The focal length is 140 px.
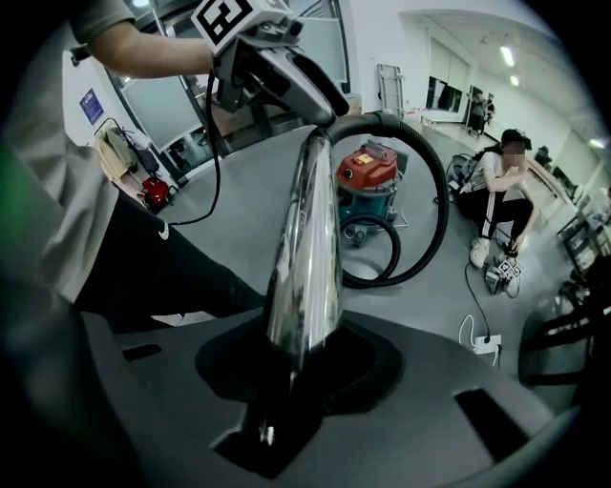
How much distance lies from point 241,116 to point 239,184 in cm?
142.2

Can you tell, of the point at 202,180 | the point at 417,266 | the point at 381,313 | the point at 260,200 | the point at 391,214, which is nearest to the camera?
the point at 417,266

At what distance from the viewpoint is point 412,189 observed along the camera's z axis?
1026mm

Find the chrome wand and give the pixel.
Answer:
(311,238)

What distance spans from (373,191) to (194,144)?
2.805 m

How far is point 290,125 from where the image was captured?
2205 millimetres

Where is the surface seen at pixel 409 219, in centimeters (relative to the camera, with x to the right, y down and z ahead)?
(75.1, -13.4, 87.0)

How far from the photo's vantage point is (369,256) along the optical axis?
2.554ft

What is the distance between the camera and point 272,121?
205.7 cm

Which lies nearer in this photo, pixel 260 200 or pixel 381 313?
pixel 381 313

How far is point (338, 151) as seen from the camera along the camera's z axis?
1558mm

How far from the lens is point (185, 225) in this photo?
125.9 centimetres

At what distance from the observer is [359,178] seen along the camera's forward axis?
573mm

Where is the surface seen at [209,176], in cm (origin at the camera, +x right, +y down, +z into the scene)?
(-134.6, -91.0, 181.4)

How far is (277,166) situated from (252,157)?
619mm

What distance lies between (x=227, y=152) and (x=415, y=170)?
275.2 cm

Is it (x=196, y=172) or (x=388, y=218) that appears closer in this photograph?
(x=388, y=218)

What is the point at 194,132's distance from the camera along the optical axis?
1687 millimetres
